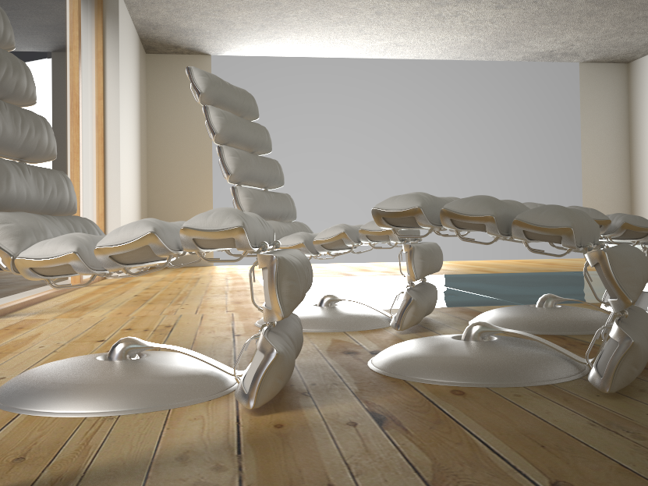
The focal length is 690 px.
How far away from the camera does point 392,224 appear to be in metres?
1.65

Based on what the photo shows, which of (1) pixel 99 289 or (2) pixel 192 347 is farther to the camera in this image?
(1) pixel 99 289

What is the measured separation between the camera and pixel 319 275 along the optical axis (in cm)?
576

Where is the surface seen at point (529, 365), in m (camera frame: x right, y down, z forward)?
(0.46, 0.28, 1.58)

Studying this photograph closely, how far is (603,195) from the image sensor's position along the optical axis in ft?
28.4

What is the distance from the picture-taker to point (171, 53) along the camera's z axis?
309 inches

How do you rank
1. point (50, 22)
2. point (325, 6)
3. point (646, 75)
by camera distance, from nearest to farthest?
1. point (50, 22)
2. point (325, 6)
3. point (646, 75)

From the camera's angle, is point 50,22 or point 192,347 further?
point 50,22

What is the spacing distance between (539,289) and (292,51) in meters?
4.80

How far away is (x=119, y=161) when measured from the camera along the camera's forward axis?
5.78m

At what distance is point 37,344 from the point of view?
7.28 feet

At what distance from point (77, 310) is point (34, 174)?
1808mm

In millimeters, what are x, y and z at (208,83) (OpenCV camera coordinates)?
(-428, -593, 2540)

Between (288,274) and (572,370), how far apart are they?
0.75 meters

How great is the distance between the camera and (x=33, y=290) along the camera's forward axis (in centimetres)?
365

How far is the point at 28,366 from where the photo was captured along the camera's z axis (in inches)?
72.4

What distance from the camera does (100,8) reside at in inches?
225

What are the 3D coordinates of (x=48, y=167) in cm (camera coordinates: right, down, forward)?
(-160, -44, 398)

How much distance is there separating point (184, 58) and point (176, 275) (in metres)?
3.05

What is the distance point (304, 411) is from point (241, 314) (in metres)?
1.68

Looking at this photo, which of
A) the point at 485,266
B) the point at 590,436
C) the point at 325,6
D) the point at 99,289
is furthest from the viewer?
the point at 485,266

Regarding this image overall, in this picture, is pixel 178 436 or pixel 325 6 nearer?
pixel 178 436

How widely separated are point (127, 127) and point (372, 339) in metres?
4.67
